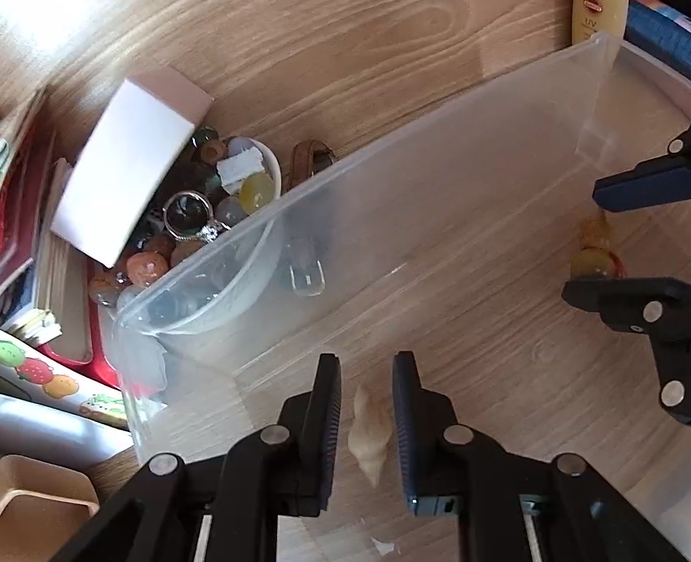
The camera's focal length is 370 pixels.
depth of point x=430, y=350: 6.1 in
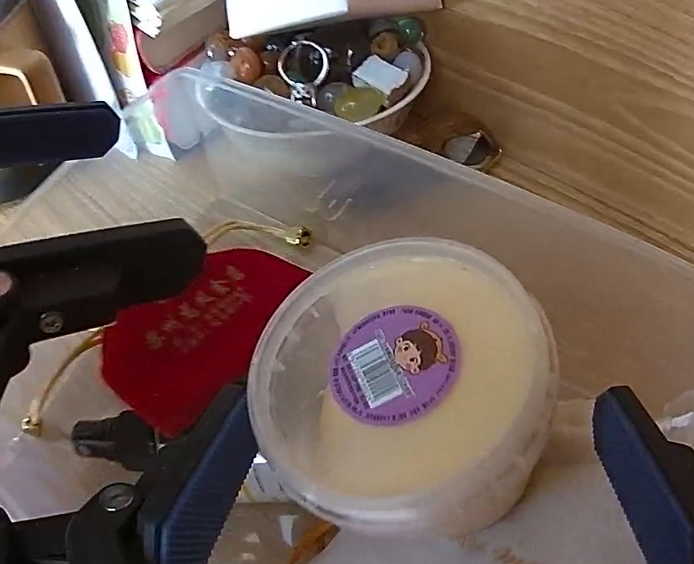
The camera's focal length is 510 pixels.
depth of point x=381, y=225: 7.6 in
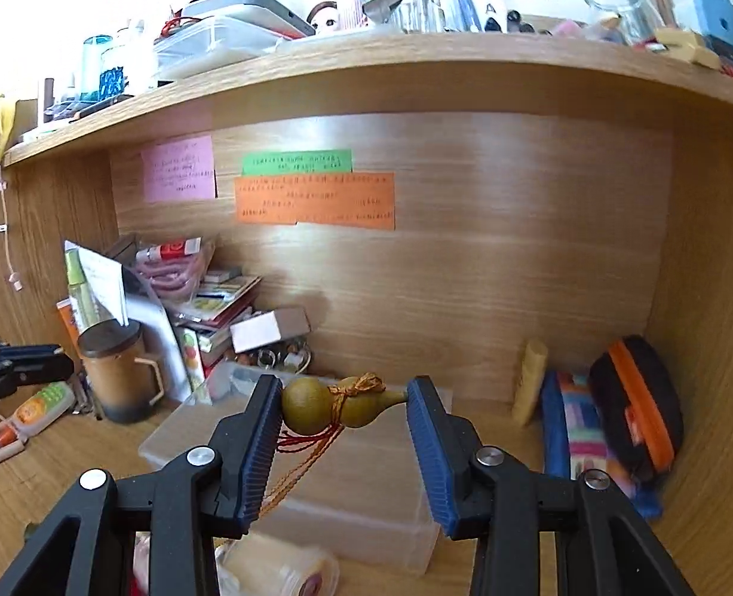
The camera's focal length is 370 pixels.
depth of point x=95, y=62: 11.7 in
